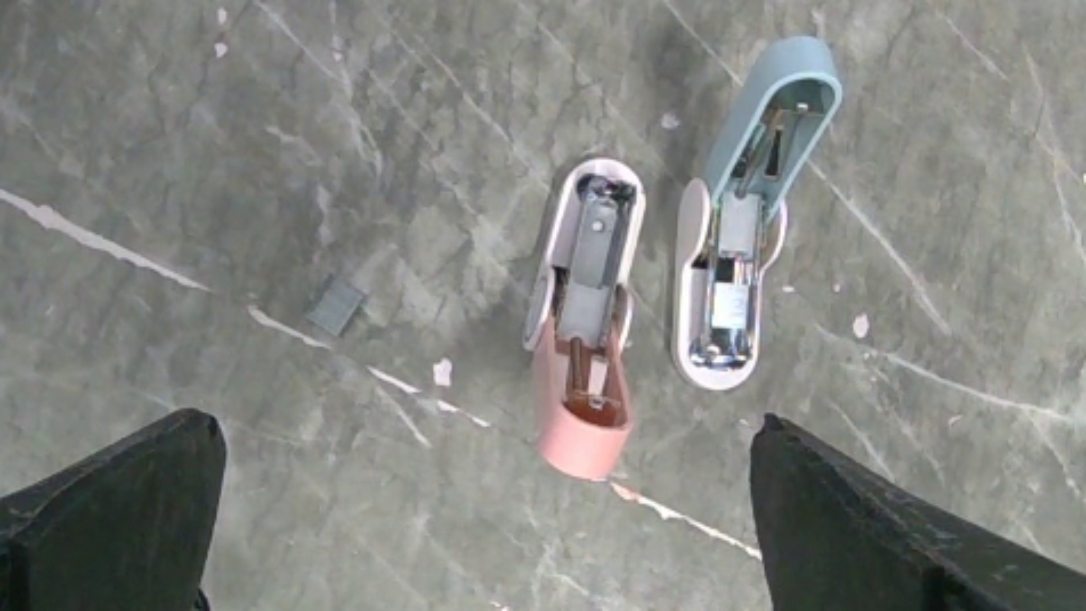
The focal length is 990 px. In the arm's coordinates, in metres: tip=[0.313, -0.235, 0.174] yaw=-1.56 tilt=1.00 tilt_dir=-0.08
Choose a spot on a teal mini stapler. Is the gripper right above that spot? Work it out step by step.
Teal mini stapler: pixel (728, 242)
Spot straight below the gripper: (428, 423)
Offset right in the image ≈ 0.092 m
Offset up in the image ≈ 0.057 m
Image right, in the arm's axes = (cos(yaw), sin(yaw)) = (cos(-1.56), sin(-1.56)) = (0.011, -1.000)
Image up, in the arm's axes = (-sin(yaw), cos(yaw)) = (1.000, 0.011)
Move = offset right * image right + offset up * image up = 0.092 * (0.011, -1.000) + 0.057 * (1.000, 0.011) = (0.058, -0.091) m
Target = tip + move = (0.313, -0.235) + (0.058, -0.091) = (0.371, -0.326) m
Length of the move = sqrt(0.058^2 + (-0.091)^2) = 0.108 m
Lined up (within 0.02 m)? 0.108 >= 0.02, so no
